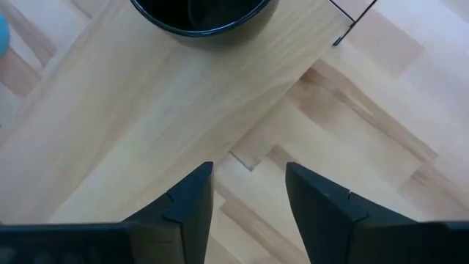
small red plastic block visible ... No.
